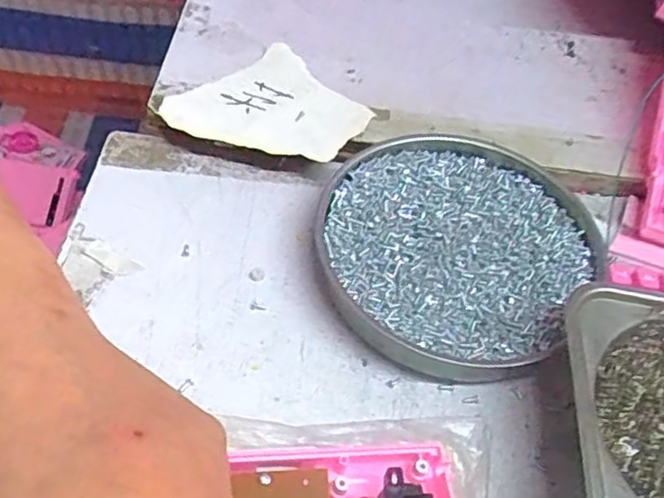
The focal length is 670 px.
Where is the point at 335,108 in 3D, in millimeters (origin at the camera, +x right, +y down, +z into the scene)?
(2, -81, 382)

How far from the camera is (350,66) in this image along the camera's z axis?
0.406 metres

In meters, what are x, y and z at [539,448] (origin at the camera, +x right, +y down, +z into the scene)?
(0.088, 0.085, 0.283)

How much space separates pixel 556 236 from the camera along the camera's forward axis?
332mm

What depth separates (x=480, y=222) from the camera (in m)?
0.340

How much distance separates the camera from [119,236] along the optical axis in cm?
32.3

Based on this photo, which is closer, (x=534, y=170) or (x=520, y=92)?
(x=534, y=170)

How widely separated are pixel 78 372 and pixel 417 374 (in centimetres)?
16.2

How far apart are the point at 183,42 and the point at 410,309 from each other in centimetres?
22.4

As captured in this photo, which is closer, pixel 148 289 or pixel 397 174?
pixel 148 289

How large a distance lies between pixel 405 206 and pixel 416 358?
8.3cm

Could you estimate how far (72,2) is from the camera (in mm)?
1145

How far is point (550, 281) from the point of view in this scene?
1.036 feet

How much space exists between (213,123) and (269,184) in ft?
0.145

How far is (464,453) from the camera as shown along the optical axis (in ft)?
0.789

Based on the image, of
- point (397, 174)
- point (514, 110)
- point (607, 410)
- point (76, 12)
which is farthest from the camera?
point (76, 12)

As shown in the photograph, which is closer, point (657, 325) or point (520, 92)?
point (657, 325)

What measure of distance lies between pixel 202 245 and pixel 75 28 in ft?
3.367

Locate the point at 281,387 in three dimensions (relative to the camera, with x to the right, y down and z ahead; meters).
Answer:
(-0.022, 0.060, 0.287)

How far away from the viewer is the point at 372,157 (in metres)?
0.347

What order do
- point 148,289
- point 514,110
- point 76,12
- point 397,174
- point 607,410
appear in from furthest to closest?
1. point 76,12
2. point 514,110
3. point 397,174
4. point 148,289
5. point 607,410

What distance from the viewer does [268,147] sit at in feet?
1.160

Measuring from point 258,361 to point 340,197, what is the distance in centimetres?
9.2
